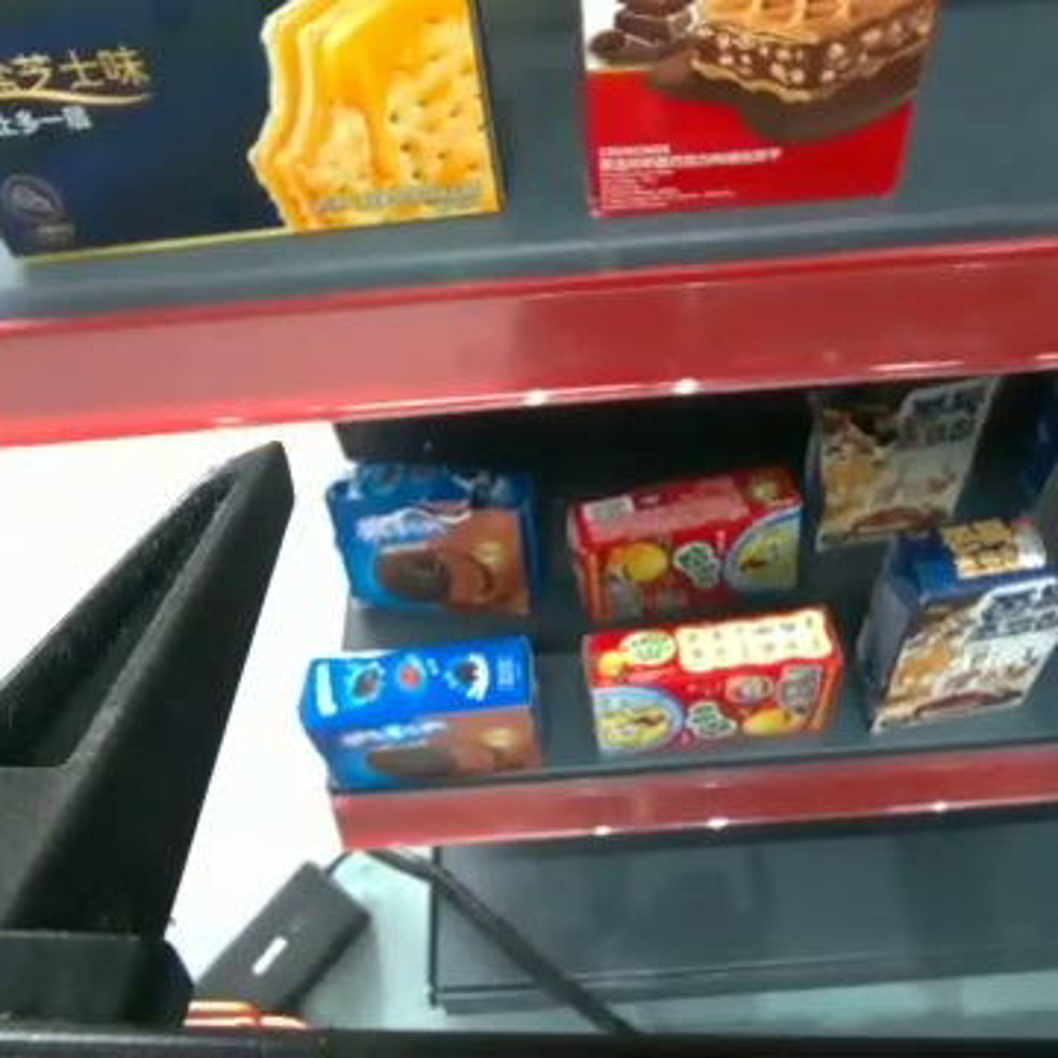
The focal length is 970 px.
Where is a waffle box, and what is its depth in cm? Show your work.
Pixel: (747, 98)
Edges: (586, 108), (912, 108)
Size in the image = 912 - 586 = 326 px
True size ≈ 9.4 cm
Depth = focal length * true size / size in the image = 970 * 9.4 / 326 = 28.0 cm
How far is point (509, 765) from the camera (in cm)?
60.0
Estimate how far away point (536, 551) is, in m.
0.667
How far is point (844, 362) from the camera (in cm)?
30.3
